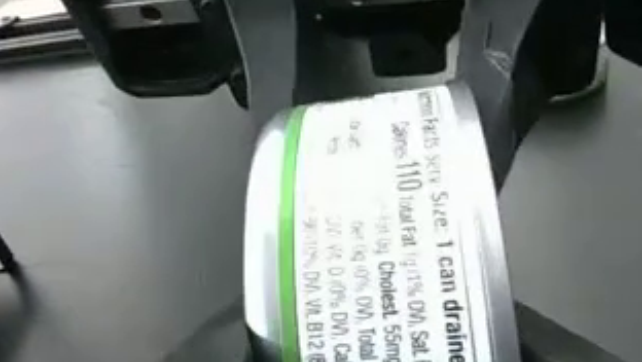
Which is more close to camera, the spot at (112, 282) or the spot at (583, 56)?
Answer:
The nearer one is the spot at (583, 56).
Would you say the spot at (340, 245) sits under 7.8 inches away from the camera? (yes/no)
Answer:
yes
What's the camera depth reading for the spot at (11, 321) in inches?
Answer:
Roughly 13.8 inches from the viewpoint.
